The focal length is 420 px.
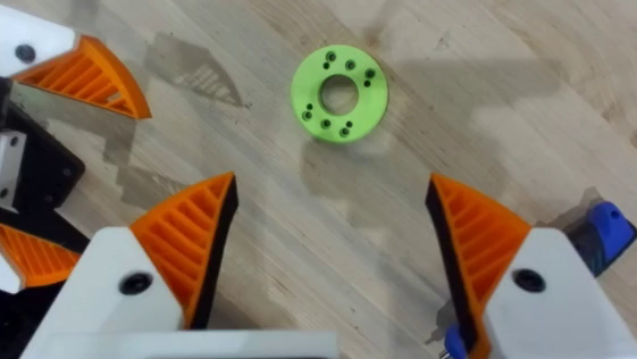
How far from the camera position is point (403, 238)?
419 mm

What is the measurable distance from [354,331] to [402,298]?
2.58 inches

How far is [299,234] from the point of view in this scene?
1.426 ft

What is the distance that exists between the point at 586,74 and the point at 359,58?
19.9 centimetres

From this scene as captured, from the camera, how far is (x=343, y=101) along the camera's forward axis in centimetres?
39.0

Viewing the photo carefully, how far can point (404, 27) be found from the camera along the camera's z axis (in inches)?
14.61

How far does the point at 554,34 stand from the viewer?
355 mm

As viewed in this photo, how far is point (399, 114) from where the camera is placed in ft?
1.279

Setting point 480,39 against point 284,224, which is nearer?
point 480,39

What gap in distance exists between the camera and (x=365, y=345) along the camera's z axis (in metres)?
0.456

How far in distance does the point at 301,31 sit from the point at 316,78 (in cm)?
5.0

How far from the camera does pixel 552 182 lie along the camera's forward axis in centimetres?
38.5

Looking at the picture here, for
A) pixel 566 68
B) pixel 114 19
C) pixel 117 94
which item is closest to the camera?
pixel 117 94

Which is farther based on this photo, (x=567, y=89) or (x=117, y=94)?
(x=567, y=89)

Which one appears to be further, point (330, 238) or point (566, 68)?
point (330, 238)

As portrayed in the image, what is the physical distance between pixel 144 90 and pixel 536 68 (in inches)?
14.69

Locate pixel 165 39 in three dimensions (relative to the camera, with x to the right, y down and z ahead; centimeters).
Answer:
(-15.0, -13.7, 40.6)

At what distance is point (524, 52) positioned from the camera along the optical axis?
362mm

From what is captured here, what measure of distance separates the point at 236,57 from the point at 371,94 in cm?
13.6

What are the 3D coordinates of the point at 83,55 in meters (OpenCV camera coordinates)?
(-0.141, -0.075, 0.249)

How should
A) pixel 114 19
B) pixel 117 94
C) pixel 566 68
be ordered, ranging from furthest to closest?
pixel 114 19, pixel 566 68, pixel 117 94

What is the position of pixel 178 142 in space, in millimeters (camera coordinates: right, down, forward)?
(-144, -38, 430)

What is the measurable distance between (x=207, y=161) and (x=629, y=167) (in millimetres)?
401
